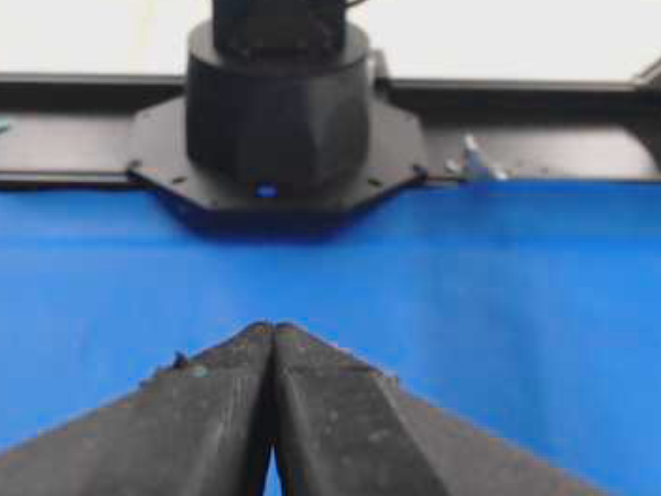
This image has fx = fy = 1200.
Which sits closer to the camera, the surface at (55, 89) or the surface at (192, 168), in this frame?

The surface at (192, 168), by the look of it.

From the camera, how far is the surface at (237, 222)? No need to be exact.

Its depth is about 0.76 m.

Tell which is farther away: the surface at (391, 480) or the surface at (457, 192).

The surface at (457, 192) is the more distant one.

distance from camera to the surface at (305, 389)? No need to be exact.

0.13 m from the camera.

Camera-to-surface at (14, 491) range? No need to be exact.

Depth: 0.10 m.

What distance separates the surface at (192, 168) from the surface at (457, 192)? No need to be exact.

Approximately 0.17 m.

